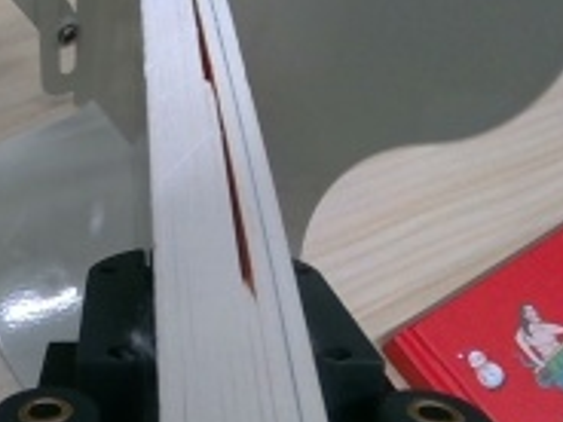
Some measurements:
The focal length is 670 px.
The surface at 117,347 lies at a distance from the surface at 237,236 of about two centimetres.
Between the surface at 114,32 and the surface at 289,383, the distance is seventeen centimetres.
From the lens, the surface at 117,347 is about eight centimetres away.
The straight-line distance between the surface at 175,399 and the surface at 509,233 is twenty-four centimetres.
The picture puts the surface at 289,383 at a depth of seven centimetres.
